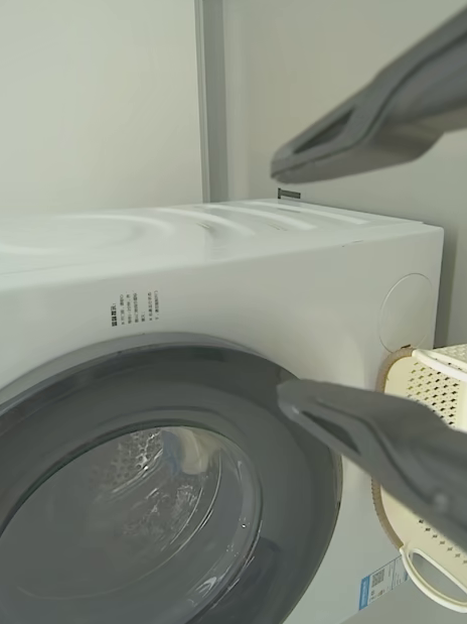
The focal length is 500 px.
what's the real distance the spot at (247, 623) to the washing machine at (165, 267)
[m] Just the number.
0.457
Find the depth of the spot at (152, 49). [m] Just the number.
1.014
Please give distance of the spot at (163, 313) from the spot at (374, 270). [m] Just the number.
0.269
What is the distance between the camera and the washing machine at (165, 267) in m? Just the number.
0.462
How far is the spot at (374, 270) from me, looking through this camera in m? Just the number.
0.594
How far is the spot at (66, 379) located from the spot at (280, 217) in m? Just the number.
0.430
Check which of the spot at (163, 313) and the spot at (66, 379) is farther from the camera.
spot at (163, 313)
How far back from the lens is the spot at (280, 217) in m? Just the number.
0.731
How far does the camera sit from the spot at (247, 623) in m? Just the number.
0.625
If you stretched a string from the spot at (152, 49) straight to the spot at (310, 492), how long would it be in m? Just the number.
0.908
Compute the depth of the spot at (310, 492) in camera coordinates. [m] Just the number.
0.600
